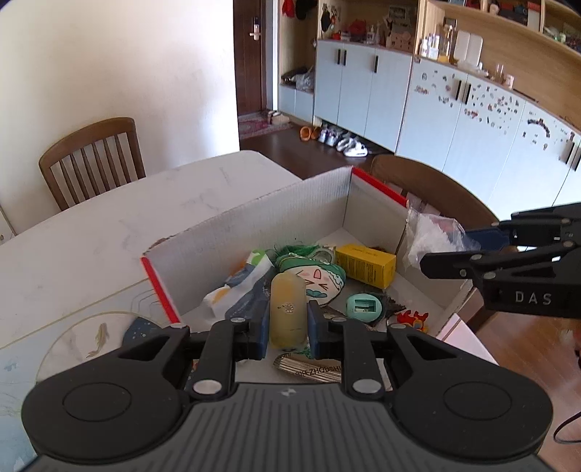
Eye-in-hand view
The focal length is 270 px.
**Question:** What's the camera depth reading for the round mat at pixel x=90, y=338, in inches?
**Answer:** 10.4 inches

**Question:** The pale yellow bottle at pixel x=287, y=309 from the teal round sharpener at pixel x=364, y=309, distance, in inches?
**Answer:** 6.2 inches

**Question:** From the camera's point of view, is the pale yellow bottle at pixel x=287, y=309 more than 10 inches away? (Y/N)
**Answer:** N

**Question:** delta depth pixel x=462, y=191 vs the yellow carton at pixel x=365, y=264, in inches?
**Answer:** 7.0 inches

